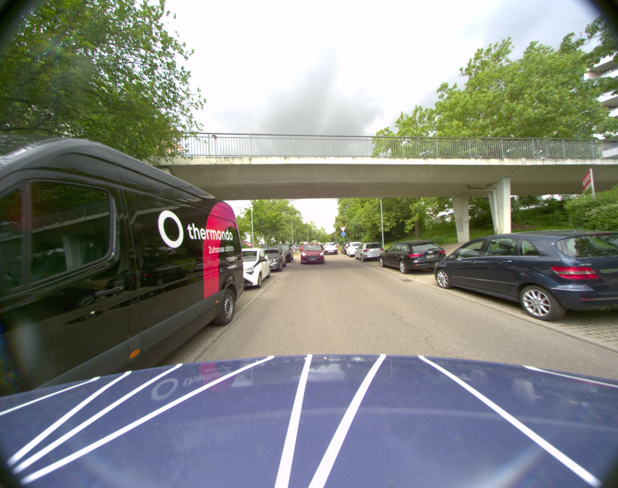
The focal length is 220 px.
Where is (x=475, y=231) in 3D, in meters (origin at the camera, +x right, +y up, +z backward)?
(21.18, 1.98, -27.90)

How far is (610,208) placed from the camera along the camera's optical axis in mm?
7567

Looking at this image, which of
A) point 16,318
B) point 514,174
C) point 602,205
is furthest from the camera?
point 514,174

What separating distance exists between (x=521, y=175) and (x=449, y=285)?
11950 mm

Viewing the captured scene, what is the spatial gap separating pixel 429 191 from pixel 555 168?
6.47 meters

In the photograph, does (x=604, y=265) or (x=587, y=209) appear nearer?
(x=604, y=265)

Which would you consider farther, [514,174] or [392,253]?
[514,174]

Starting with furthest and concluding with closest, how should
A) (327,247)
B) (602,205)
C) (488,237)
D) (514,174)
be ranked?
(327,247), (488,237), (514,174), (602,205)

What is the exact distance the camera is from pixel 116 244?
6.25ft

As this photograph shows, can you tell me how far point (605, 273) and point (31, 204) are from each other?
6727 millimetres

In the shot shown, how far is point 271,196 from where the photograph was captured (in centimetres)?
1426

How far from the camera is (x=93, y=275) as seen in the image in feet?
5.84

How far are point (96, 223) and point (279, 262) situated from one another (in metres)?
10.5

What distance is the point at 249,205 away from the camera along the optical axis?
117ft

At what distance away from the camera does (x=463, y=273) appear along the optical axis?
5.84 meters

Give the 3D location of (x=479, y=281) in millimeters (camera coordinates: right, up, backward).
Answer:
(3975, -824, -5105)

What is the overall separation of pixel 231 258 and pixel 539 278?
5.86m

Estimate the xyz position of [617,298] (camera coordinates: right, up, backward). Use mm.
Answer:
(4724, -796, -3336)

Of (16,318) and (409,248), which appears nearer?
(16,318)

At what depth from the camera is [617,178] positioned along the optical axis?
1404 centimetres

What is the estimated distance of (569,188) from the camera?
16494 mm

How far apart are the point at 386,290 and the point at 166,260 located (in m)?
6.55

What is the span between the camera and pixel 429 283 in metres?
8.09
